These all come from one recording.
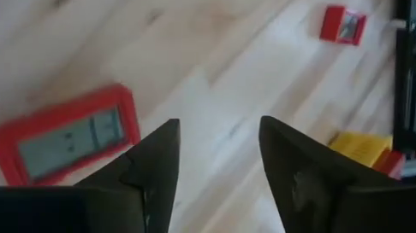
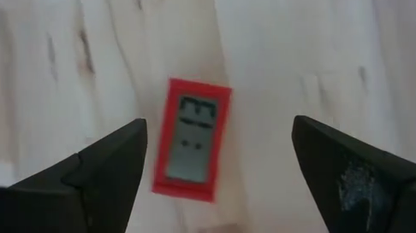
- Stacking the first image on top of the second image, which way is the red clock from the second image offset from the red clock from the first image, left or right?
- Right.
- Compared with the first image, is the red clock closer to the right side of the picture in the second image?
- Yes.
